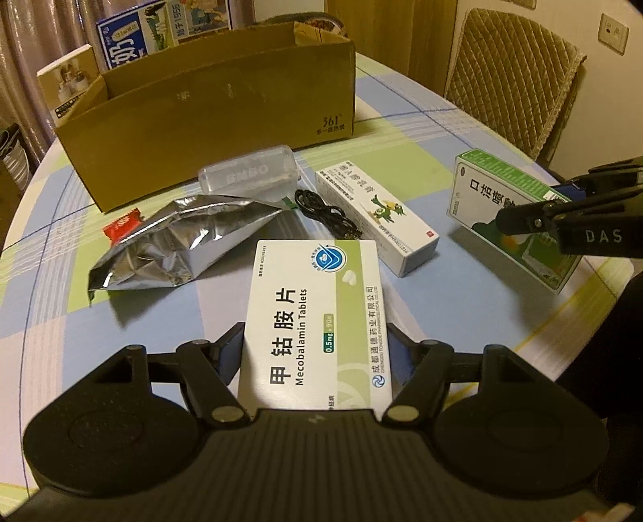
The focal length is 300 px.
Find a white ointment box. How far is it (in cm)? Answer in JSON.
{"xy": [376, 215], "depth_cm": 23.4}
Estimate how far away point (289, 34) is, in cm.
39.0
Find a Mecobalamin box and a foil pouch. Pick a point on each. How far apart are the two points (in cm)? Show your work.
Mecobalamin box: pixel (318, 317), depth ≈ 14.0 cm
Foil pouch: pixel (177, 241), depth ≈ 20.7 cm
Difference across the image ≈ 11.1 cm
Depth difference = 20.7 − 14.0 = 6.7 cm
Straight-line distance = √(difference across the image² + depth difference²) = √(11.1² + 6.7²) = 13.0 cm
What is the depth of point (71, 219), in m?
0.296
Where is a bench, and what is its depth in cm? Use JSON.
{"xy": [422, 133], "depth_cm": 37.1}
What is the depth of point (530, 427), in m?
0.045
